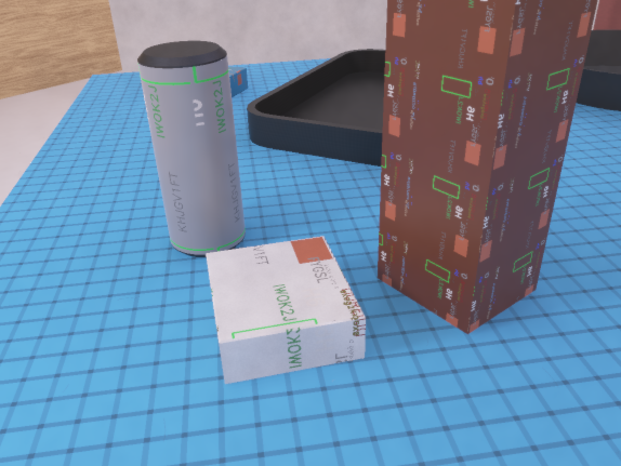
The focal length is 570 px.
The surface at (449,211) — depth, in centimeters? Format: JSON Answer: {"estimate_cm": 29.0}
What depth would a depth sensor at the camera report for the can at (194,144), in centimeters? Format: JSON Answer: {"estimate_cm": 34.2}
What's the camera's distance to the box at (282,309), in centimeters? Format: JSON Answer: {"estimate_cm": 28.9}
Find the distance between the surface at (281,207) and the camera. Answer in centimeters. Format: JSON Answer: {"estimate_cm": 44.8}
